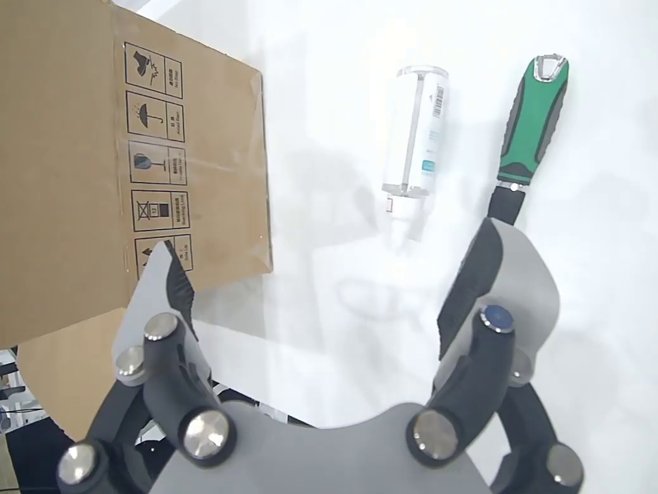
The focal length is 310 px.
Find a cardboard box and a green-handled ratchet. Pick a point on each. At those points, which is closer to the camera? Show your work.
Cardboard box: at (149, 107), depth ~ 25.4 cm
Green-handled ratchet: at (541, 91), depth ~ 18.6 cm
Comparison: 18.6 < 25.4
Answer: green-handled ratchet
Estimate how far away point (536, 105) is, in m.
0.188
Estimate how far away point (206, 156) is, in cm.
29.6
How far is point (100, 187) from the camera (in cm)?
21.8
